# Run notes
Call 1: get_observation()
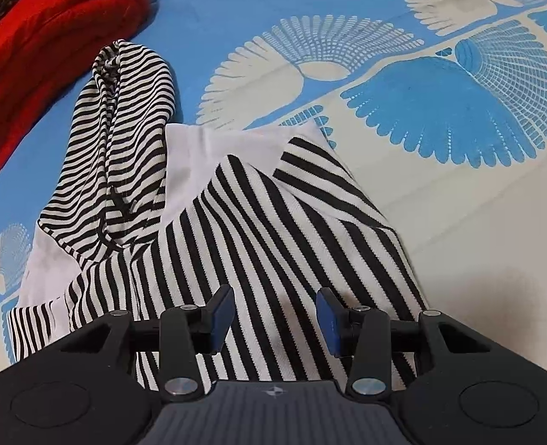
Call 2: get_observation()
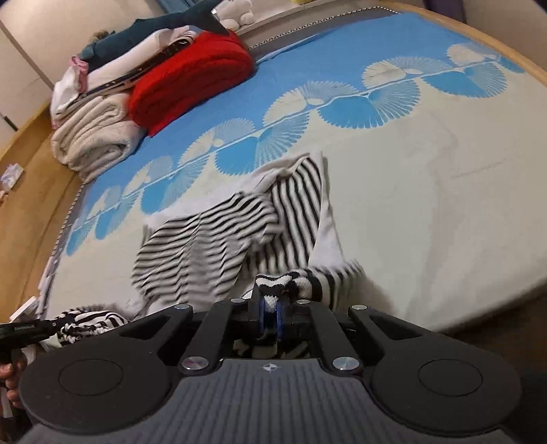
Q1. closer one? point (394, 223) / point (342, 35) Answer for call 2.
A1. point (394, 223)

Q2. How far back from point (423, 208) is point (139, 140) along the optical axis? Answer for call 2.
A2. 0.733 m

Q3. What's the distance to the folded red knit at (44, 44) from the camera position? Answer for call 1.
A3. 0.433 m

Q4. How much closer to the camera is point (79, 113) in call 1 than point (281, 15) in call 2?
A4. 0.604 m

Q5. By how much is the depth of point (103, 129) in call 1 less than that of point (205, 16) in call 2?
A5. 0.418 m

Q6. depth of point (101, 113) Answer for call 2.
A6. 0.958 m

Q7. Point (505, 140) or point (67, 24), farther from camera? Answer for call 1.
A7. point (67, 24)

